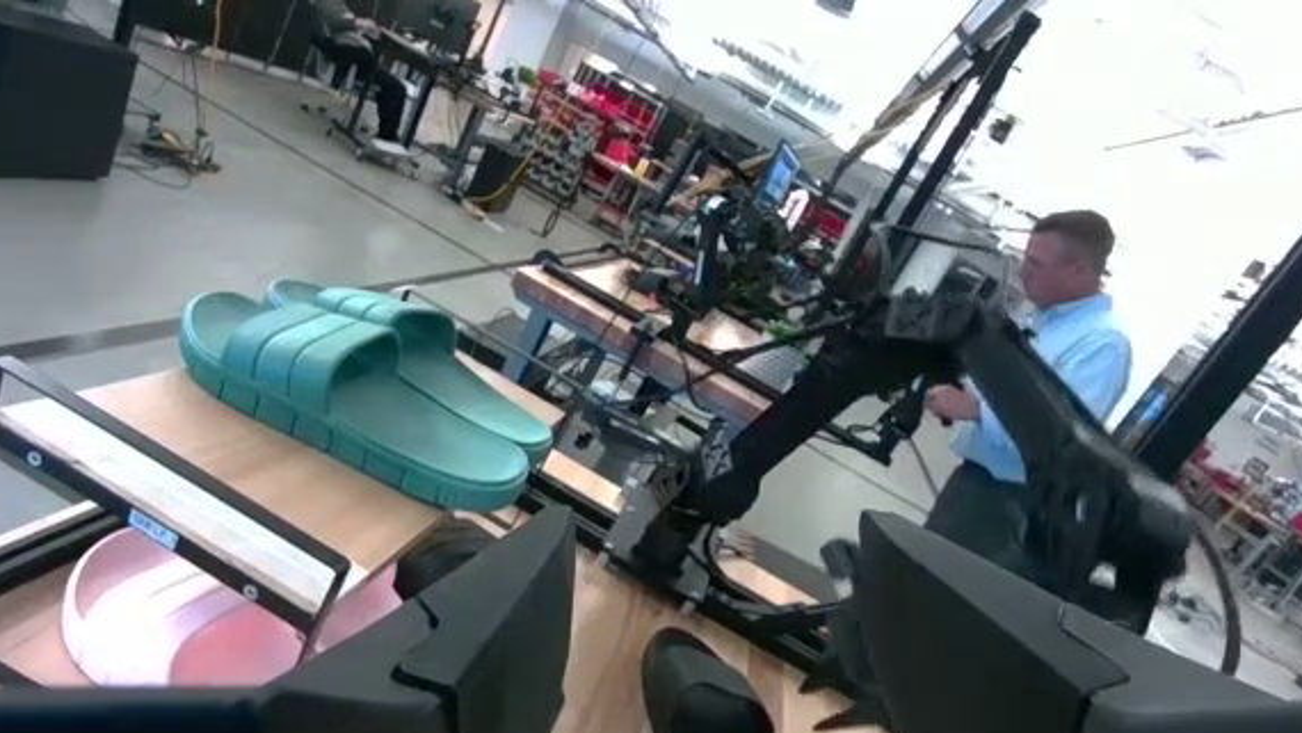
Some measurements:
If a pointer landed on the green slide seen at [298, 364] when it was meant for the black slide seen at [704, 706], which direction would correct it, left or right?
Answer:
Right.
In a left-right flipped copy of this picture, which side would the green slide seen at [298, 364] be on relative to the black slide seen at [704, 706], left or right?
Answer:
Right.
